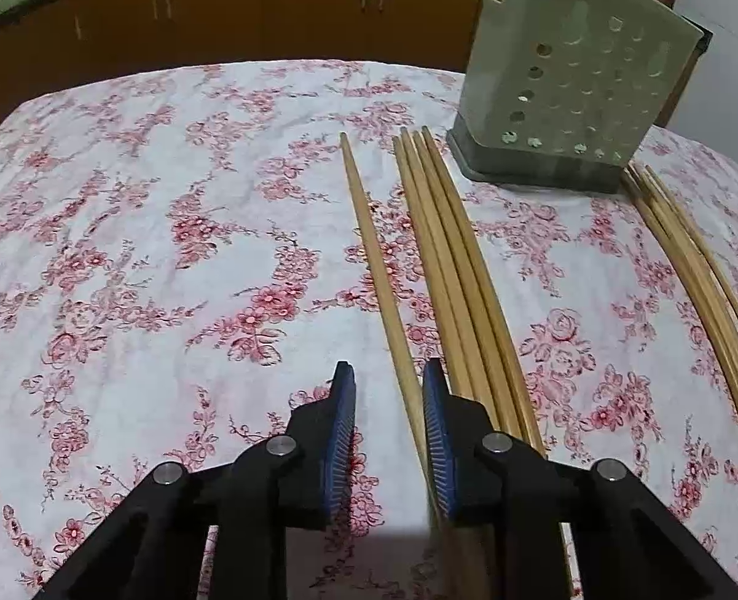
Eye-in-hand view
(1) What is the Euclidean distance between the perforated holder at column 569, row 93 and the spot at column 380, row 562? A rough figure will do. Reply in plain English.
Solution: 9 inches or so.
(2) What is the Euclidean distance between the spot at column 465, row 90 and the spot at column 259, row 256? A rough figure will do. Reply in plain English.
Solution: 6 inches or so.
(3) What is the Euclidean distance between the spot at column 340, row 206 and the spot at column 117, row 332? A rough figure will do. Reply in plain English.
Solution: 5 inches or so.
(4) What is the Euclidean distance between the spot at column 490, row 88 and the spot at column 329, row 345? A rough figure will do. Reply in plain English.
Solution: 6 inches or so.
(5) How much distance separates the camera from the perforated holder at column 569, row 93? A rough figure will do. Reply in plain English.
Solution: Depth: 7 inches.
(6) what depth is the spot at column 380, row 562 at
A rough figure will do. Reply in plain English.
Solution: 4 inches, roughly.
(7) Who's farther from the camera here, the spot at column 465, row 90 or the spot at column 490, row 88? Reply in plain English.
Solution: It would be the spot at column 465, row 90.
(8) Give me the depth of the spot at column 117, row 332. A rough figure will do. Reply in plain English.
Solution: I'd say 5 inches.
